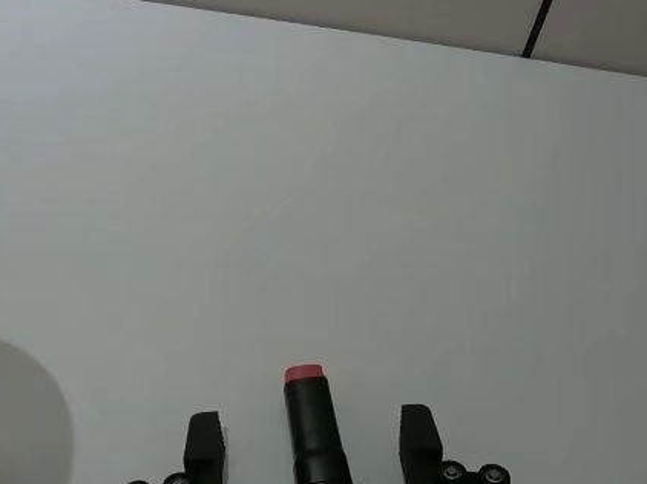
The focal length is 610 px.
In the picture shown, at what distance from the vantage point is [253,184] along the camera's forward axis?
0.885 feet

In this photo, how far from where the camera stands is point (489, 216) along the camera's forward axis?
270mm

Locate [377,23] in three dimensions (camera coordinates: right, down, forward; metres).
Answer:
(0.030, -0.122, 0.341)

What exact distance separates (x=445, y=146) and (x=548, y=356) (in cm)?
11.2

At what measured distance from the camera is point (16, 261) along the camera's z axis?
0.237 metres

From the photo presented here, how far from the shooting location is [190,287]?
236 millimetres

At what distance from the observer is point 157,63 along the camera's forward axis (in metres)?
0.302

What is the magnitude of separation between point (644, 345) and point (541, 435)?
0.203 ft

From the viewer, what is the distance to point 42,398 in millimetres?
201

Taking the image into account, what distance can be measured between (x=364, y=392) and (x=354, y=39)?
193 mm

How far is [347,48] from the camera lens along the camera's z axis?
316mm

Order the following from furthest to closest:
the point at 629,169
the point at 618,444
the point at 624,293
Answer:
the point at 629,169 > the point at 624,293 > the point at 618,444

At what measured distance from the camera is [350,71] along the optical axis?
30.8 centimetres

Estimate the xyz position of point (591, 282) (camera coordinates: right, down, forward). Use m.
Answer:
(0.110, 0.017, 0.252)

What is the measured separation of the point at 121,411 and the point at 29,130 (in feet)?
0.485

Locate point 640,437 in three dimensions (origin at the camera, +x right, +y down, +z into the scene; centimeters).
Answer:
(10.8, 6.7, 20.8)

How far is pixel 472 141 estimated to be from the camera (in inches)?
11.53

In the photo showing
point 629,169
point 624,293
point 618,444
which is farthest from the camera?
point 629,169

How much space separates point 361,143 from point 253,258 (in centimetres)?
8.1

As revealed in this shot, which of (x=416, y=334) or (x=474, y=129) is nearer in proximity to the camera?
(x=416, y=334)

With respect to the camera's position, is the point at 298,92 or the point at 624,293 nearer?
the point at 624,293

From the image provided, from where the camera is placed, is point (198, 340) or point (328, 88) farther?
point (328, 88)

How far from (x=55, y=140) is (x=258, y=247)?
0.109 meters
